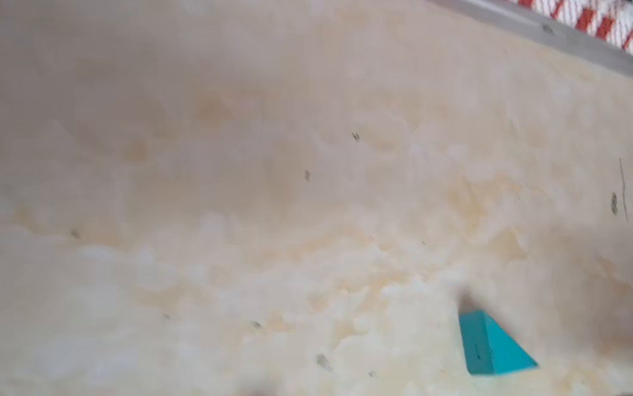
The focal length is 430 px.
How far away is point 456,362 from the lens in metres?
0.280

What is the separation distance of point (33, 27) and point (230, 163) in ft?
0.390

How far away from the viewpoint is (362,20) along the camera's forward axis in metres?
0.351

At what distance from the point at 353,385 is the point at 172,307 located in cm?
11.2

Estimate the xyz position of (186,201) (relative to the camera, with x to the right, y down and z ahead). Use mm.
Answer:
(-71, 4, 269)

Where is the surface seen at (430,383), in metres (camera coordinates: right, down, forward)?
(0.077, 0.116, 0.271)

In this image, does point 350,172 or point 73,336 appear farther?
point 350,172

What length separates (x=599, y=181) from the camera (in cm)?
37.8

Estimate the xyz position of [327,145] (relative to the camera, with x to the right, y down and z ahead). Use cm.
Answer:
(1.1, -3.2, 30.7)

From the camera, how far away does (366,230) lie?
294mm

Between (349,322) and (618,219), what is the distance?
28.8 cm

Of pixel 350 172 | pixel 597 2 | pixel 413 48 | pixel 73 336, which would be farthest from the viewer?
pixel 597 2

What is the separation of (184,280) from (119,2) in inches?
6.36

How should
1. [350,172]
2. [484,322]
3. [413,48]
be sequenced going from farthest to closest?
[413,48]
[350,172]
[484,322]

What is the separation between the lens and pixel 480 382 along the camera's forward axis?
0.280m

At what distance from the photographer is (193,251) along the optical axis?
0.260 meters

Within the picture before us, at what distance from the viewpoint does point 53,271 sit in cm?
24.0

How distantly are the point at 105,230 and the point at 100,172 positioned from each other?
0.100 ft

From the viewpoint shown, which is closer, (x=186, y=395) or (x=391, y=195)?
(x=186, y=395)

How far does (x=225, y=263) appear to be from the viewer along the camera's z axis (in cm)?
26.3

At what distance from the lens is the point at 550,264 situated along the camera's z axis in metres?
0.330

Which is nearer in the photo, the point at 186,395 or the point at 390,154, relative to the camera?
the point at 186,395

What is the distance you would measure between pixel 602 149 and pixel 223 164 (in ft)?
1.159
